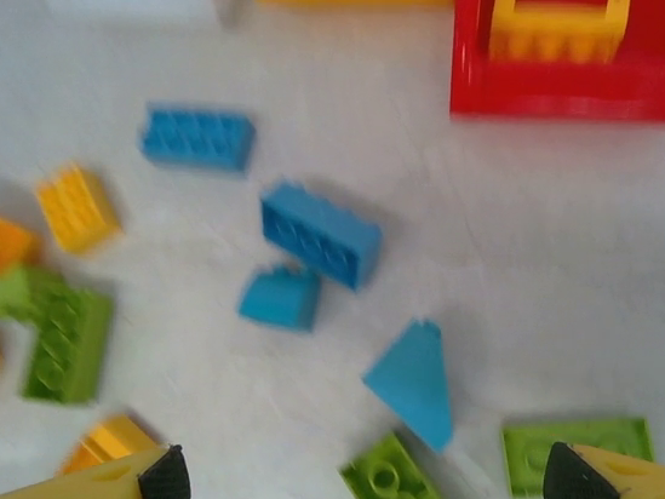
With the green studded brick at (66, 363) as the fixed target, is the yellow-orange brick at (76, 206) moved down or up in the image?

down

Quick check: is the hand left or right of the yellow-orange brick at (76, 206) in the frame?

right

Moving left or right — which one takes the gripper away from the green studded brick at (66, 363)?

right

